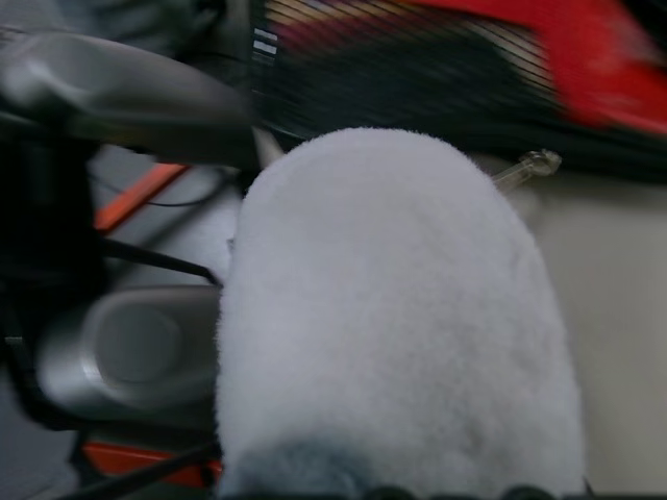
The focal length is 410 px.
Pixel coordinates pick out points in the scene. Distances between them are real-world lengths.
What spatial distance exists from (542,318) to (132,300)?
0.08 m

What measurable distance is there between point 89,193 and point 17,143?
0.02m

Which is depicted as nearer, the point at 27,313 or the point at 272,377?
the point at 272,377

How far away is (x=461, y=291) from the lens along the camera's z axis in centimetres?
6.9

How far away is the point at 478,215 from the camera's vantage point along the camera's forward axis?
0.08m

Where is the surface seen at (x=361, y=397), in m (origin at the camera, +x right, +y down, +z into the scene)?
(0.005, 0.022, 0.061)

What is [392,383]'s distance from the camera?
6.3 cm

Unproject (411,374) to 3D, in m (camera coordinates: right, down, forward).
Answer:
(0.013, 0.019, 0.063)

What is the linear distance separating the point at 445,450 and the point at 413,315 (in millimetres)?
20

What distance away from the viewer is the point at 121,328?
0.08 m

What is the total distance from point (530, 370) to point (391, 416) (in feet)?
0.08

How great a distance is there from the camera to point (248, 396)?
0.06 metres

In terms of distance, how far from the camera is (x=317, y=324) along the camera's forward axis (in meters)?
0.07

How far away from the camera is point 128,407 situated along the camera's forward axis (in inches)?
3.12

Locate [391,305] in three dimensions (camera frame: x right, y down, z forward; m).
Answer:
(0.010, 0.009, 0.066)

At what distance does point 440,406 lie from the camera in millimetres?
63

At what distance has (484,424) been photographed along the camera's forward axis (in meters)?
0.06

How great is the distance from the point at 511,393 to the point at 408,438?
0.02m

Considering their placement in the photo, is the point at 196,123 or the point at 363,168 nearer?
the point at 363,168

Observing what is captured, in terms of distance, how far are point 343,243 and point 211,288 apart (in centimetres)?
3.7
